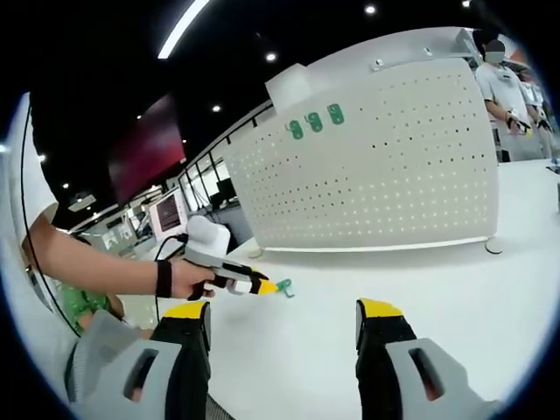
Input: Let me know the depth of the spot at pixel (405,153). [cm] Number only.
Output: 27.5
Input: How far away does the spot at pixel (324,324) sit from the point where this was shot (cm)? Number only.
Output: 25.5
Input: What is the depth value of the spot at pixel (346,79) (cm)? Number only.
Output: 204.8
Input: Which is nearest the camera out of the spot at pixel (291,292) and the spot at pixel (280,362)?
Output: spot at pixel (280,362)
Input: I want to know how far the spot at pixel (151,143) is from the camera. [cm] Number only.
Output: 62.2
